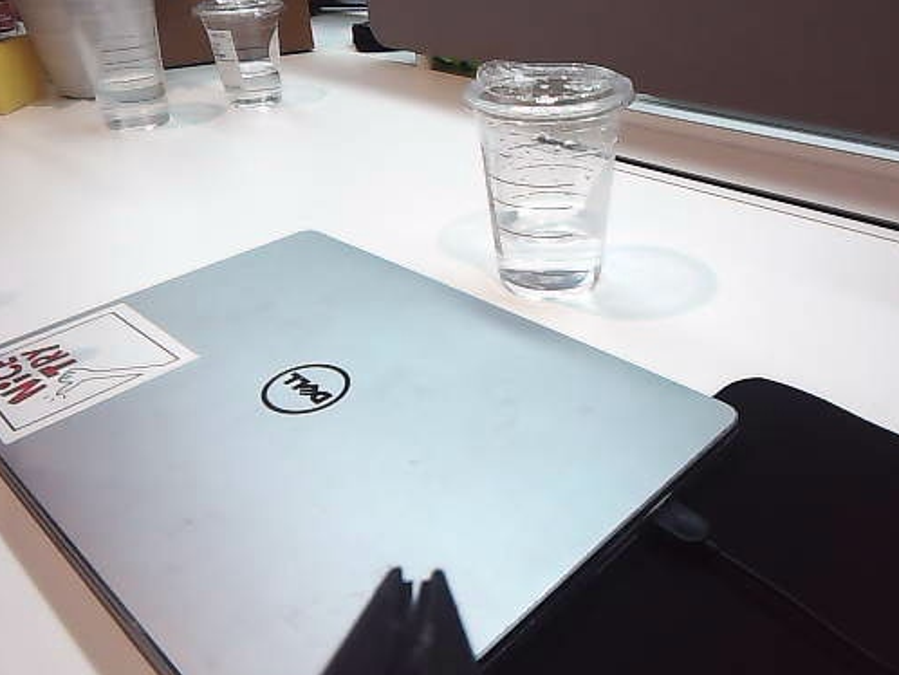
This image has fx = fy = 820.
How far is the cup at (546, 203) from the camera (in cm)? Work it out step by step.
Real size ≈ 13.6 cm
Opposite edges: (544, 295), (551, 64)
Apparent size = √((551 − 544)² + (295 − 64)²) = 231 px
Depth = focal length × real size / apparent size = 820 × 13.6 / 231 = 48.3 cm
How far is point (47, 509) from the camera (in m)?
0.319
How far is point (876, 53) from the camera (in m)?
0.649
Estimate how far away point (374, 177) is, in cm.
69.6
